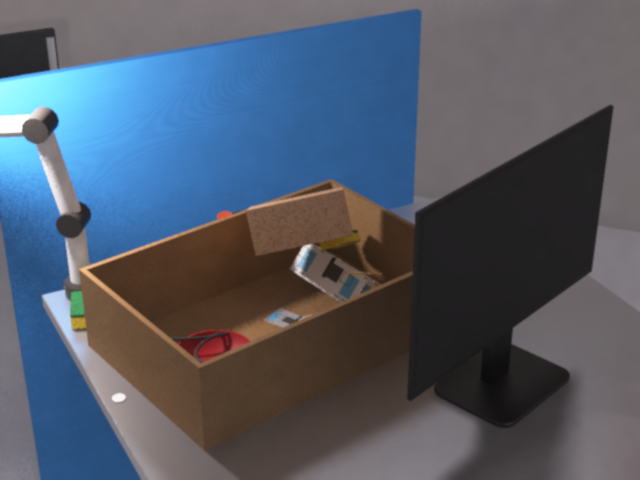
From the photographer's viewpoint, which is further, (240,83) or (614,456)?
(240,83)

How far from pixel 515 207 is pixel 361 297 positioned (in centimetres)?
32.5

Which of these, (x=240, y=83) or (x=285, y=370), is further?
(x=240, y=83)

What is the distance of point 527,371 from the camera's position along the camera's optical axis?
6.960ft

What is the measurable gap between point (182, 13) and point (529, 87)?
1477 millimetres

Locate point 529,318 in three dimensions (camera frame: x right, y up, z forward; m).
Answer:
(0.416, -0.156, 2.295)

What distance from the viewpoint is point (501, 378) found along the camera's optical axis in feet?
6.898

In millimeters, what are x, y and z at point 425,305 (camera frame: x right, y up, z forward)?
(164, -102, 1796)

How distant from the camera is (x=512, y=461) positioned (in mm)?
1917

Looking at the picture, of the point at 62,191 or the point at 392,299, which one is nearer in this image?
the point at 392,299

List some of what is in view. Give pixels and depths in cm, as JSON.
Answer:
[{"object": "monitor", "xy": [503, 272], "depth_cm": 195.2}]

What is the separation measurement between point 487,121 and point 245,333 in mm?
2548

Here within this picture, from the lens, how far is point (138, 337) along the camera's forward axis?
2012 millimetres

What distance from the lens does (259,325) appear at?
89.31 inches

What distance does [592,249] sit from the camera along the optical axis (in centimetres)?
218.8

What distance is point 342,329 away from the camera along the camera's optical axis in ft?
6.714

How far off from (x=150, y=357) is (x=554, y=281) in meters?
0.742

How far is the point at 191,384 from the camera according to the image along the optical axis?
1.900 m
